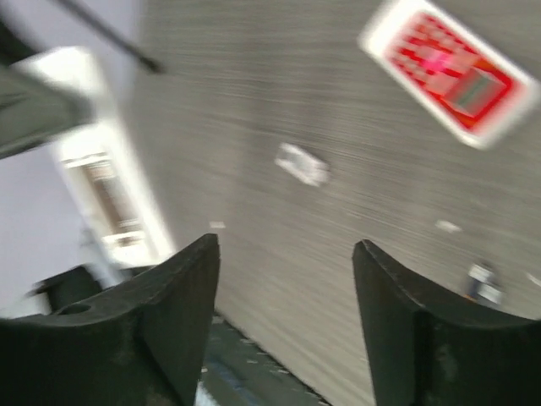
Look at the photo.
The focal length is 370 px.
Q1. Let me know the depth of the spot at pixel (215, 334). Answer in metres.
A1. 0.448

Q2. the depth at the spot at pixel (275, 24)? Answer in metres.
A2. 0.387

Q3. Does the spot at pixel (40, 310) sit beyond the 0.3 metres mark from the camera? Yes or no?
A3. Yes.

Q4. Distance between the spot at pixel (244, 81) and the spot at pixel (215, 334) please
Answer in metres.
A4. 0.302

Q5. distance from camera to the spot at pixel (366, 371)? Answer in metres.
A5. 0.305

